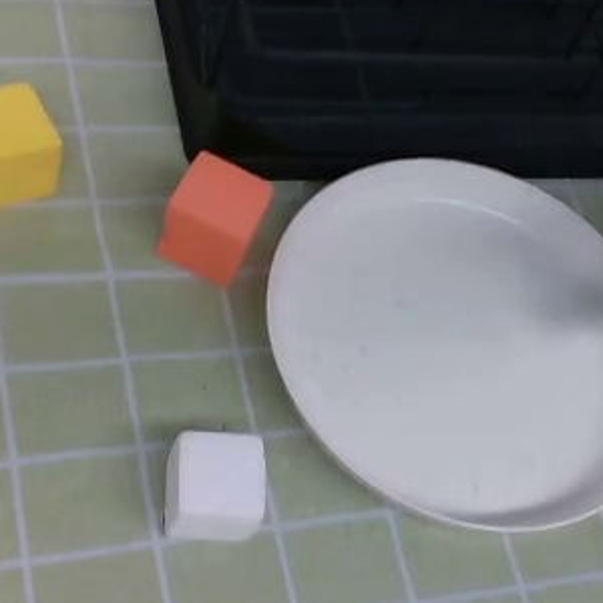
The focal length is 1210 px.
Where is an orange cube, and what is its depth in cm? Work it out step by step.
Position in the image: (218, 206)
Edges: (189, 268), (237, 166)
Size in pixels = √((237 − 189)² + (268 − 166)²) = 113 px
Real size ≈ 5.1 cm
Depth = focal length × real size ÷ size in pixels = 1210 × 5.1 ÷ 113 = 54.6 cm
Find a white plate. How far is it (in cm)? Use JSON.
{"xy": [459, 354], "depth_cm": 57.2}
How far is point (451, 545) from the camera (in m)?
0.514
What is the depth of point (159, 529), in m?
0.484
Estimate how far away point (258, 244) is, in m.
0.577
